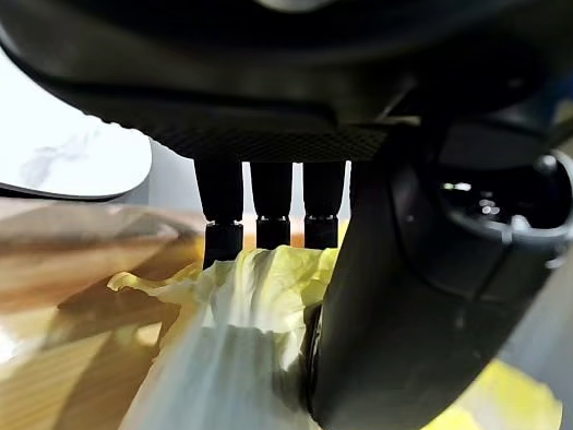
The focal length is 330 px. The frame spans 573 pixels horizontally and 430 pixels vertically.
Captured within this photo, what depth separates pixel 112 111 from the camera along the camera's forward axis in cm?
6.4

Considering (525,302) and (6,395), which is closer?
(525,302)

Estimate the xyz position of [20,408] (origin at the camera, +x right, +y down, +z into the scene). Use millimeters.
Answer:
(-87, 64, 107)

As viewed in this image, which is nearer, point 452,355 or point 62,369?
point 452,355

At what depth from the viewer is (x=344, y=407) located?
0.075 m

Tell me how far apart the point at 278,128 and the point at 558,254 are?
1.90 inches

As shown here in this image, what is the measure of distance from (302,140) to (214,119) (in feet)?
0.072

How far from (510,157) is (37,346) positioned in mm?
161

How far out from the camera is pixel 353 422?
0.078m

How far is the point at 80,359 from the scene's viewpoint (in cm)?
12.7

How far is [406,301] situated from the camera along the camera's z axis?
52 millimetres

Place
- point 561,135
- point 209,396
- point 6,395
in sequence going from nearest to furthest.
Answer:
point 561,135, point 209,396, point 6,395

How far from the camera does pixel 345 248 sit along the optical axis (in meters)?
0.068

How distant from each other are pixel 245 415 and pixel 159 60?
79 millimetres

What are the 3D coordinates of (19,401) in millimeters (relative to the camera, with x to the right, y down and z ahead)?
(-89, 62, 109)

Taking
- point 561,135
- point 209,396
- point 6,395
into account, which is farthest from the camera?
point 6,395

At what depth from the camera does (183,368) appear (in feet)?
0.287

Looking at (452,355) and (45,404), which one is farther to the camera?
(45,404)

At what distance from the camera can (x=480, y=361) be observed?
0.190 feet

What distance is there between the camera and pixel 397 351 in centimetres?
5.9

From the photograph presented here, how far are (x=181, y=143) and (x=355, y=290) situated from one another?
5.4 centimetres

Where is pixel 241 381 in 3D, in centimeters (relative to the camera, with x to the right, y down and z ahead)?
(-1.2, 4.4, 8.4)
